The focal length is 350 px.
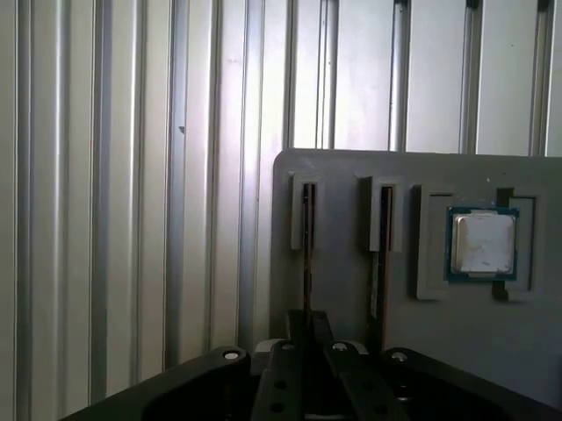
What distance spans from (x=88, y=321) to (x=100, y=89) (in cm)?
12.5

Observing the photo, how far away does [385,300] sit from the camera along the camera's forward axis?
6.34 inches

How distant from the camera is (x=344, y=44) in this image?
0.184m

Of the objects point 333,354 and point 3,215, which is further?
point 3,215

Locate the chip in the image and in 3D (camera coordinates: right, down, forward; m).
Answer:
(482,243), at (0.099, 0.014, 0.170)

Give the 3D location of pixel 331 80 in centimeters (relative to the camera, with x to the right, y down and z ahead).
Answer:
(2.7, -7.2, 18.5)

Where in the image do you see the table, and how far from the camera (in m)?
[133,175], 0.183 m

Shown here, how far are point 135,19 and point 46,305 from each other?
160mm

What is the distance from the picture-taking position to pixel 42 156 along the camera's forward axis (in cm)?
18.2

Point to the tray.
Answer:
(351, 175)

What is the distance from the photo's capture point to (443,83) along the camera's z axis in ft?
0.611

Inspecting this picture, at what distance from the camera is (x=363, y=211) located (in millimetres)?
170

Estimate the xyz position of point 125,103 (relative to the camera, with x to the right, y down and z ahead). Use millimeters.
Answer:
(-83, -59, 182)

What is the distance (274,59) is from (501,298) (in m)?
0.176

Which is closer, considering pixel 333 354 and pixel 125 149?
pixel 333 354

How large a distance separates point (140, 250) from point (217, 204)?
48 millimetres

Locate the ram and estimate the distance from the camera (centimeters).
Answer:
[307, 254], 17.3 centimeters

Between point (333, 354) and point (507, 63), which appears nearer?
point (333, 354)

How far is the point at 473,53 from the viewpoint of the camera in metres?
0.186

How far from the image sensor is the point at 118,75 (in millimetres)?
182

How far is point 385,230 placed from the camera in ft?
0.515
